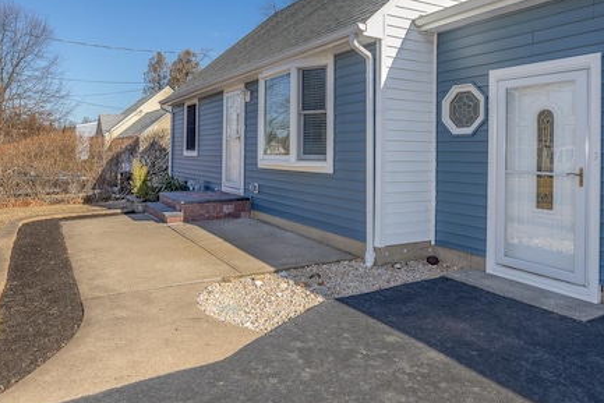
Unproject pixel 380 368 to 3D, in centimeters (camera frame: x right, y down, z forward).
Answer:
(50, 109, 298)

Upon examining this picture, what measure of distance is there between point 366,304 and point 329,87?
335cm

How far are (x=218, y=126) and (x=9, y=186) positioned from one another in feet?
18.8

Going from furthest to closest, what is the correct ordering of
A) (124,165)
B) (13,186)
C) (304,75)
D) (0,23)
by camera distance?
(0,23) → (124,165) → (13,186) → (304,75)

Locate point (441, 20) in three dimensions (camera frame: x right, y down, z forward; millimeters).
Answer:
(1639, -2141, 5426)

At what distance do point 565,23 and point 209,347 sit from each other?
4359 mm

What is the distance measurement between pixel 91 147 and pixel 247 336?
10519 millimetres

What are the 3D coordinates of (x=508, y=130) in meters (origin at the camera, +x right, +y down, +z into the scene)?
(2.23, -0.77, 5.02)

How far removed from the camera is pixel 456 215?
5.60 meters

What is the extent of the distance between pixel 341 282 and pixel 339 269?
479mm

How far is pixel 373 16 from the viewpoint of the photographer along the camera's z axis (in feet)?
17.6

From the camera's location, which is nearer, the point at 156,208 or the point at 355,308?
the point at 355,308

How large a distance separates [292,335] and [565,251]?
2.92 m

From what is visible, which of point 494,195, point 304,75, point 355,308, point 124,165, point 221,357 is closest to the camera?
point 221,357

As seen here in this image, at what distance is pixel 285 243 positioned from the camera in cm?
660

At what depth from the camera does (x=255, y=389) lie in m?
2.68

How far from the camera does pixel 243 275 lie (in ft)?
16.5

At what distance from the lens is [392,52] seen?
5.52 m

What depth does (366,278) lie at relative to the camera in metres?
5.10

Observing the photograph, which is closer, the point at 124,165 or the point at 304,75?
the point at 304,75

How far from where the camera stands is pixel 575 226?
14.5 ft

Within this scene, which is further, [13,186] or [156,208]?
[13,186]

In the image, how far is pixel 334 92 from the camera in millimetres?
6335
